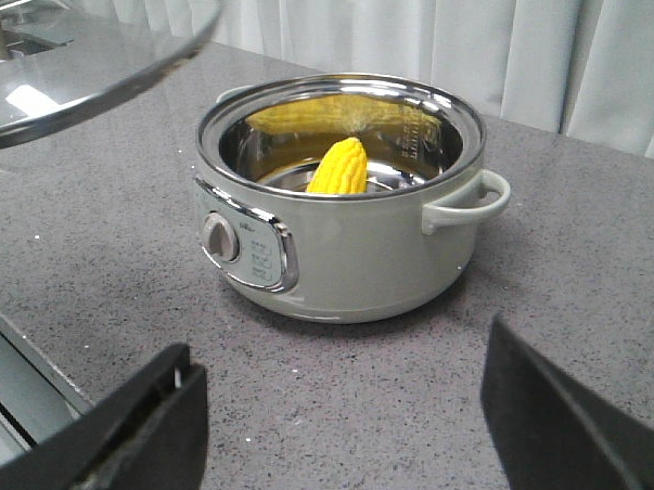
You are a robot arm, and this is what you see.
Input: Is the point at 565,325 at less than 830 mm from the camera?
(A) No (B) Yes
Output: B
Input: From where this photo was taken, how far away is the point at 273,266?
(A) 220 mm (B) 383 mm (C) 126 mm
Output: B
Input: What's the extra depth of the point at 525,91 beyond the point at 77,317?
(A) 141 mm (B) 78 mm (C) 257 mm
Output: C
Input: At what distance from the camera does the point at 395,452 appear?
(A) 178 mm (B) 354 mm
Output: B
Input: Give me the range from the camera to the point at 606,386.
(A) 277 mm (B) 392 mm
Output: B
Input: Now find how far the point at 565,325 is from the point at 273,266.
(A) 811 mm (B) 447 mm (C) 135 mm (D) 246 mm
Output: D
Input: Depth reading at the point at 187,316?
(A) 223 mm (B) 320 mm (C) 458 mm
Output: C
